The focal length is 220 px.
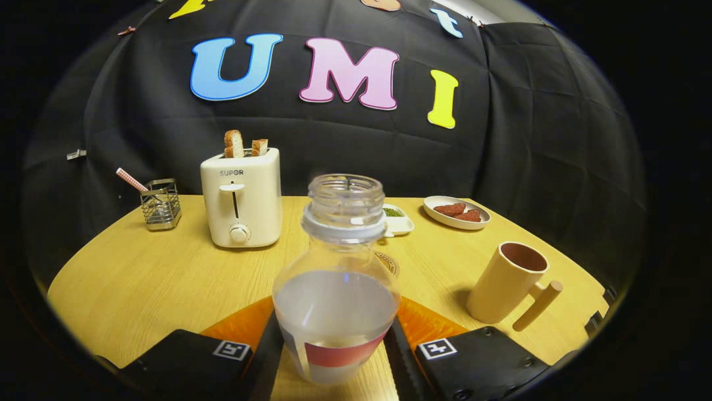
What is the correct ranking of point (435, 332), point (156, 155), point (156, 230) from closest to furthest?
point (435, 332), point (156, 230), point (156, 155)

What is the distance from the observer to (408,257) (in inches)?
13.80

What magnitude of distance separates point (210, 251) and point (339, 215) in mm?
317

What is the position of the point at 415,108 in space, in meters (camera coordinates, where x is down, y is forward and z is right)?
(-0.404, 0.743, 0.236)

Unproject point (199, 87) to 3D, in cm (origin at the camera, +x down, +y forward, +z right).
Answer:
(-40.8, 43.9, -46.8)

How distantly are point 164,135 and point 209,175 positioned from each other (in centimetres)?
47.2

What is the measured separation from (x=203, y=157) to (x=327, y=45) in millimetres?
587

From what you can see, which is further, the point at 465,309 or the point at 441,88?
the point at 441,88

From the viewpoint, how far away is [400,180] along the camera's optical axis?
0.819 meters

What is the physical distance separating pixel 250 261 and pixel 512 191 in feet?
3.812

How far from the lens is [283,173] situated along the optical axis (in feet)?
2.125

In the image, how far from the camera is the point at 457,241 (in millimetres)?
429

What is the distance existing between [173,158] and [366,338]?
73.5 cm

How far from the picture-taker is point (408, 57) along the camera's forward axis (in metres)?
0.656

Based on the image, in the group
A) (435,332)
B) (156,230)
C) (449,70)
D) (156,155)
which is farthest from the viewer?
(449,70)

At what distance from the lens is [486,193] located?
1020mm

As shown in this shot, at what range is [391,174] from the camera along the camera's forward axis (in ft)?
2.600

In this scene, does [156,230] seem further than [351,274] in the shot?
Yes

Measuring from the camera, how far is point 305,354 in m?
0.083

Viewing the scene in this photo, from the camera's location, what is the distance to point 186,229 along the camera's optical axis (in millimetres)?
329

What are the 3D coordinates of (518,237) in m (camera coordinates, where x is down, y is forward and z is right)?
(0.112, 0.471, 0.463)

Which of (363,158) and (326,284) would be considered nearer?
(326,284)

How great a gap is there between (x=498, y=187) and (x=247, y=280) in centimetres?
117.2
